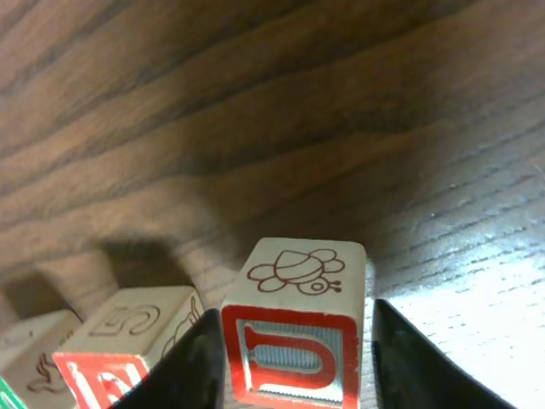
Q: What distance is the block at (293, 307) from the robot's fingertips? I need it in cm.
A: 2.3
